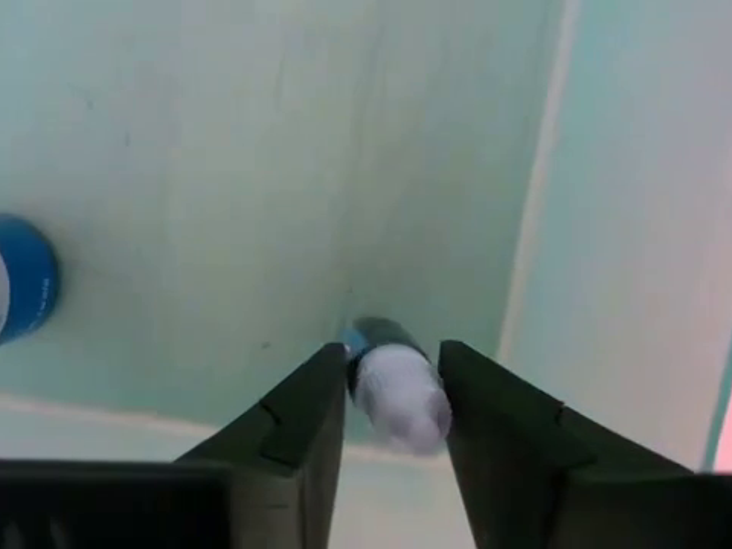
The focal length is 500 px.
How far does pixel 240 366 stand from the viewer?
0.452ft

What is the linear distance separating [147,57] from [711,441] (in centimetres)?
20.3

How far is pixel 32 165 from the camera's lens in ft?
0.410

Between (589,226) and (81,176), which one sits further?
(589,226)

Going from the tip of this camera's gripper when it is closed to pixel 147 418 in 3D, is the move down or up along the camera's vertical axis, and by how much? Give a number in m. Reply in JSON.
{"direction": "down", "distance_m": 0.021}

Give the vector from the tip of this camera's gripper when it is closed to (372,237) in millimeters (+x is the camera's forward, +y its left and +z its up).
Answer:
(30, 1, 31)

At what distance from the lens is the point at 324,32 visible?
133mm

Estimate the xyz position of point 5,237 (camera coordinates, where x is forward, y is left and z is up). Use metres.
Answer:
(0.110, 0.085, 0.009)

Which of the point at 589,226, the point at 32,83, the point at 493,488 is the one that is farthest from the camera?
the point at 589,226

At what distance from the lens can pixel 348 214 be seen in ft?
0.454

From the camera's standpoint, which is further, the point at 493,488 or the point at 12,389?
the point at 12,389

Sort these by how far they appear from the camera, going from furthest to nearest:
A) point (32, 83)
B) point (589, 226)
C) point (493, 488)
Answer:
1. point (589, 226)
2. point (32, 83)
3. point (493, 488)

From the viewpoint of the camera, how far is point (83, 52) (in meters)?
0.124

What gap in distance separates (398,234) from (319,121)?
3.8cm

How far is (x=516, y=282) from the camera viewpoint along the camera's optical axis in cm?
14.6

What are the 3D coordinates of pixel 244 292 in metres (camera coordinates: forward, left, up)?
(0.136, 0.034, -0.005)

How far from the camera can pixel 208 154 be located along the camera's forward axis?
0.431ft

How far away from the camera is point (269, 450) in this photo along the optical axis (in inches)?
2.56

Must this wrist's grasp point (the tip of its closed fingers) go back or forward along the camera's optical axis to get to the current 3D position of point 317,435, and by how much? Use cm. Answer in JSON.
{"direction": "back", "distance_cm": 3.9}

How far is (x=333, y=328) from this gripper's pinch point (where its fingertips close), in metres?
0.033

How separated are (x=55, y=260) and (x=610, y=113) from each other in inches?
6.30

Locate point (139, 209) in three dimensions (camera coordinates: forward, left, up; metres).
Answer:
(0.130, 0.062, 0.018)

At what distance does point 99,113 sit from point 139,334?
0.198 ft

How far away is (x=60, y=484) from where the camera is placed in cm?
3.3

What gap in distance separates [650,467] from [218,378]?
10.7 cm

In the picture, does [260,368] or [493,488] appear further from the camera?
[260,368]

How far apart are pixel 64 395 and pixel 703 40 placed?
208 mm
